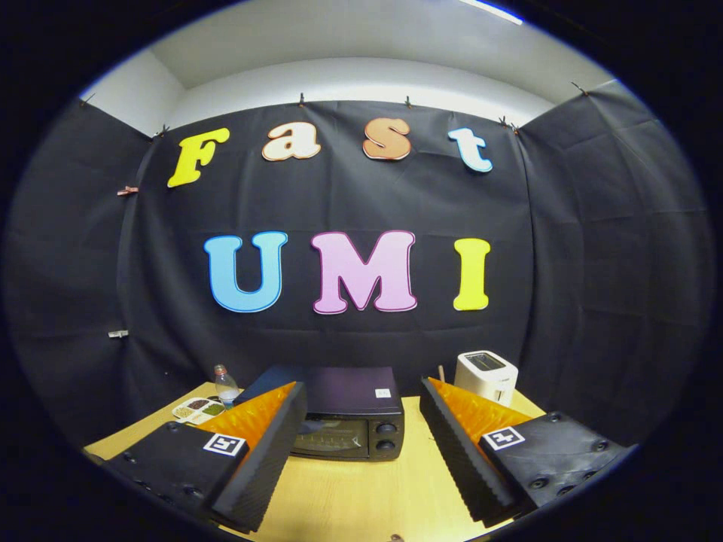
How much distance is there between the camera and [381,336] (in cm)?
78.6

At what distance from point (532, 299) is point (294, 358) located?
98.4 cm

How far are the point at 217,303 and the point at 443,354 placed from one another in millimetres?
851

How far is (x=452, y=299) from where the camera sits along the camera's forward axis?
0.805 meters

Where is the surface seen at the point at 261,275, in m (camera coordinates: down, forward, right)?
(0.018, 0.770, -0.336)

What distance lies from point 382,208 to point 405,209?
0.259 ft

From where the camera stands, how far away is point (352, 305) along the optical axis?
785 mm

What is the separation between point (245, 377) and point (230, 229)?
632 mm

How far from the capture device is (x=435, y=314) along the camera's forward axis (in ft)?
2.624

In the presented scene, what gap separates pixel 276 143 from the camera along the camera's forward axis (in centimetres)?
77.6

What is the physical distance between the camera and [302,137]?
30.83 inches

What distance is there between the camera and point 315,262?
0.786m

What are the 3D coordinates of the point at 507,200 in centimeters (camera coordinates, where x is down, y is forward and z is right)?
(-33.9, 83.7, 60.5)

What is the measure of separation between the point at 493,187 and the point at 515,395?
35.68 inches

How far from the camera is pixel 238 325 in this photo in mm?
763

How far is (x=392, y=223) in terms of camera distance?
795 mm

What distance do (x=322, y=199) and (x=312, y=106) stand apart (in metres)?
0.542

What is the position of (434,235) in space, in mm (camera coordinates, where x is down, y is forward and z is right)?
(-142, 806, 251)
